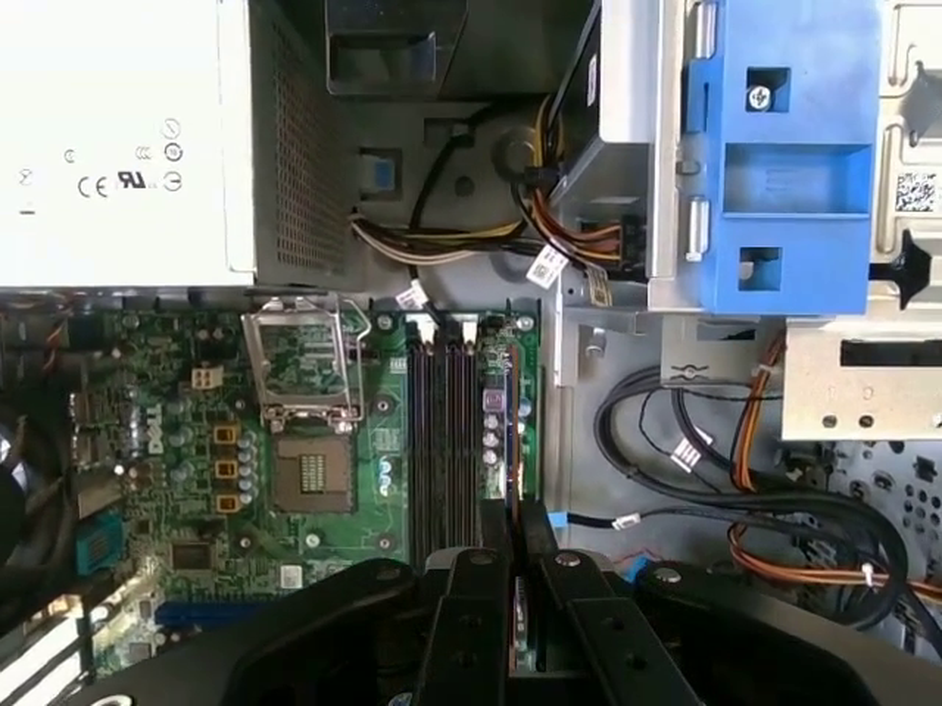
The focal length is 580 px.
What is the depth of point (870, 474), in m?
0.27
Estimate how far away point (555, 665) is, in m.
0.10
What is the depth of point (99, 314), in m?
0.30
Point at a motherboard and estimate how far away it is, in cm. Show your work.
Pixel: (253, 499)
Edges: (123, 491), (538, 457)
Size in the image = √((538 - 123)² + (491 - 457)²) = 416 px
Real size ≈ 22.3 cm
Distance = focal length × real size / size in the image = 580 × 22.3 / 416 = 31.1 cm
